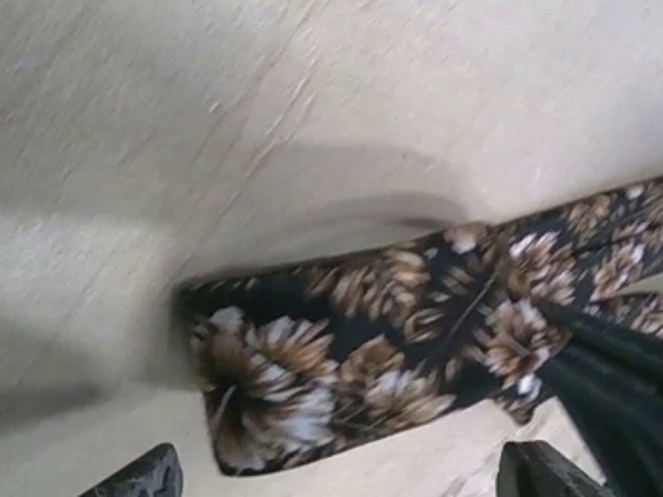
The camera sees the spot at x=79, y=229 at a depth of 13.3 cm.
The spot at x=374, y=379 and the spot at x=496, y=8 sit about 7.9 cm from each other.
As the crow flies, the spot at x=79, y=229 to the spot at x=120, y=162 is 1.3 cm.
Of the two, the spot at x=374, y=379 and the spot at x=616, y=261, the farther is the spot at x=616, y=261.
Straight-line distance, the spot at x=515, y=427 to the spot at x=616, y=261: 8.1 cm.
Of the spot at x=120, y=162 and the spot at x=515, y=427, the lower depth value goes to the spot at x=120, y=162.
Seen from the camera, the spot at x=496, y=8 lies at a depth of 16.9 cm.
